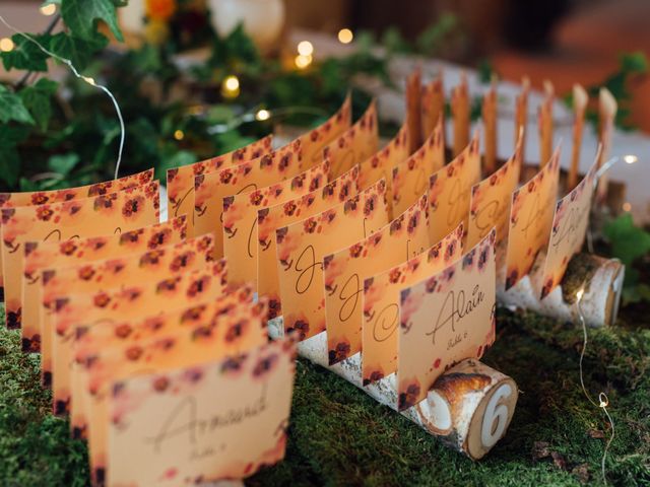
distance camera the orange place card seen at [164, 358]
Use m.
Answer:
Approx. 0.57 m.
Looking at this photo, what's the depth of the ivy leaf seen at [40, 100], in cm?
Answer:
Approx. 78 cm.
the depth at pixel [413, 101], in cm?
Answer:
Approx. 90 cm.
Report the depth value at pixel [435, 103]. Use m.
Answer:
Approx. 0.88 m.
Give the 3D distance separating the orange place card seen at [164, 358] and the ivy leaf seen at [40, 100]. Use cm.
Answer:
Approx. 28 cm.
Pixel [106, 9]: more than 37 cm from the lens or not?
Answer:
Yes.
